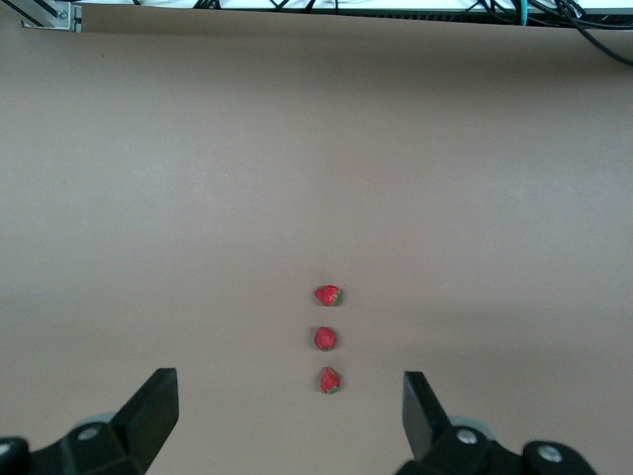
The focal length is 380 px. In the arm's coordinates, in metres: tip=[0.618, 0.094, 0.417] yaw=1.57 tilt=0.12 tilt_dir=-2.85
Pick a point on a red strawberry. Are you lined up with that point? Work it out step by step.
Red strawberry: pixel (328, 294)
Spot straight below the gripper: (319, 277)
Error right in the picture: about 0.015 m
Error up in the picture: about -0.023 m
Picture right, in the arm's axes = (cos(yaw), sin(yaw)) = (cos(1.57), sin(1.57)) = (0.001, 1.000)
Picture up, in the arm's axes = (-sin(yaw), cos(yaw)) = (-1.000, 0.001)
Move = error right * picture right + error up * picture up = 0.015 * (0.001, 1.000) + (-0.023) * (-1.000, 0.001) = (0.023, 0.015) m
Goal = tip + move = (0.618, 0.094) + (0.023, 0.015) = (0.641, 0.109) m
Distance to move = sqrt(0.023^2 + 0.015^2) = 0.027 m
Lined up (within 0.02 m)? 0.027 >= 0.02, so no
